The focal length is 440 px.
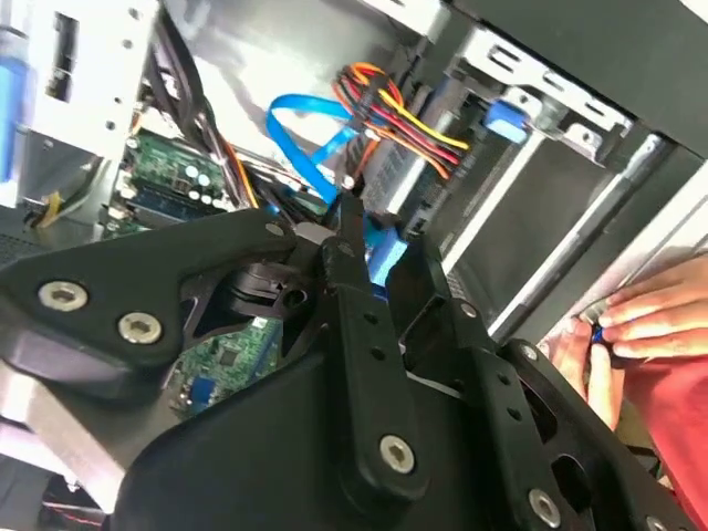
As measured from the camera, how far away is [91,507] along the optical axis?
30.9 cm

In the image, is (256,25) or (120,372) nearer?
(120,372)

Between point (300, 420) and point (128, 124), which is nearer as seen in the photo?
point (300, 420)

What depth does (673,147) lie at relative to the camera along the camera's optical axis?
181 mm

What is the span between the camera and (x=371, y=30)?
0.985ft

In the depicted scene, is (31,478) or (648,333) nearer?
(31,478)

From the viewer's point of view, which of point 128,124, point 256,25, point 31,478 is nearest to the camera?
point 128,124

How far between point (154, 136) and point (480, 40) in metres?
0.24

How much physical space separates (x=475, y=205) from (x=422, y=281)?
0.297ft

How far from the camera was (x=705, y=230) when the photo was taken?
0.43 metres

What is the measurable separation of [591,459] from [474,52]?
0.13 m

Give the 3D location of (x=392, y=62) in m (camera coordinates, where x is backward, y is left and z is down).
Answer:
(-0.302, -0.028, -0.139)

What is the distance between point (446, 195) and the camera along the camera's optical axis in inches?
8.02

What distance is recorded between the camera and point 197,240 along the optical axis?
0.299 feet

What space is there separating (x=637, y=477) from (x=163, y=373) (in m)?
0.09

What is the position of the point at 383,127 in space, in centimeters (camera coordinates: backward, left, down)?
(-18.9, -1.4, -5.9)

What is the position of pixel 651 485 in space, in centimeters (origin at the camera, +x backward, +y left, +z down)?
(-8.6, -5.9, 4.4)

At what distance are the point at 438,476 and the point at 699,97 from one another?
18.6 cm

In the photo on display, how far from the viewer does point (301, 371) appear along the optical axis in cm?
7.8

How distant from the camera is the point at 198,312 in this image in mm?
93

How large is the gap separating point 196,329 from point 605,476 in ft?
0.29

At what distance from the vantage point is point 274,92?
31.7 cm

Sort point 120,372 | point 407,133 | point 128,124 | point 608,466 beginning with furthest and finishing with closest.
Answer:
point 407,133, point 128,124, point 608,466, point 120,372
